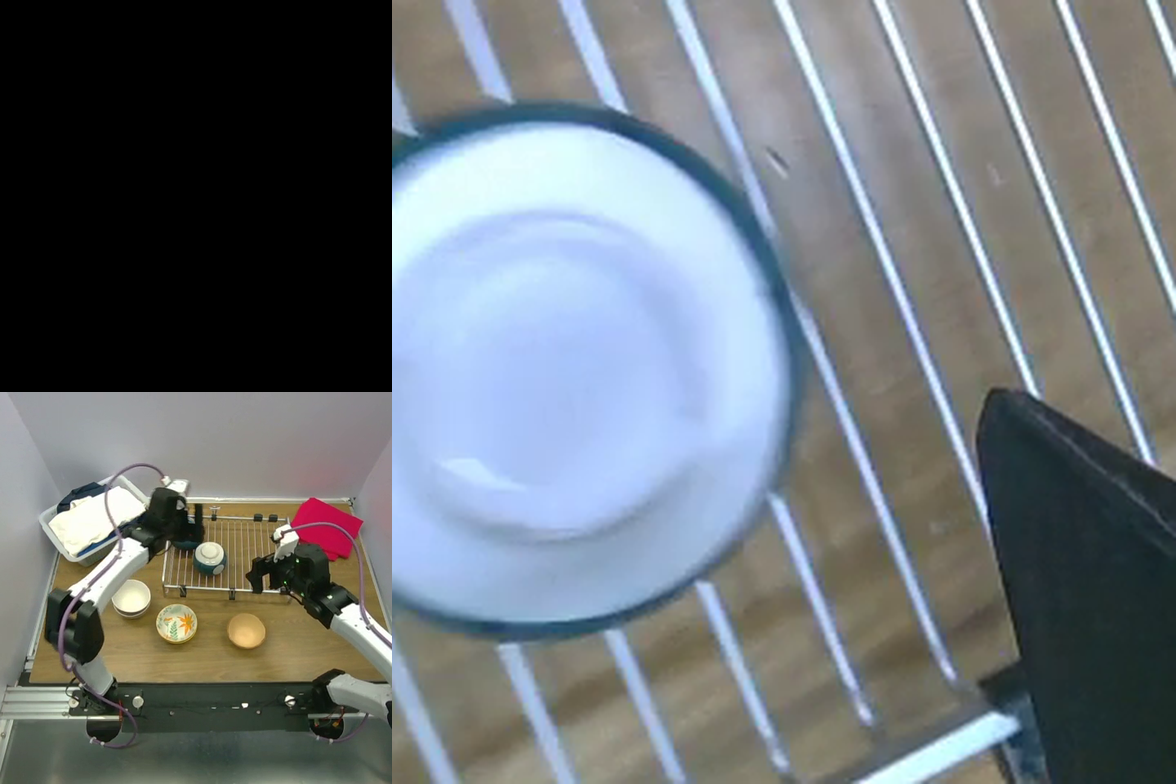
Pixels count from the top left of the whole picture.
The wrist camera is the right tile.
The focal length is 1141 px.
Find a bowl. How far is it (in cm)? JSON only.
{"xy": [538, 364], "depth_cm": 20.6}
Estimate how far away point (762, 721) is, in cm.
31.6
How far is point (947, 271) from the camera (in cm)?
33.0
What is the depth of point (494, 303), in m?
0.21
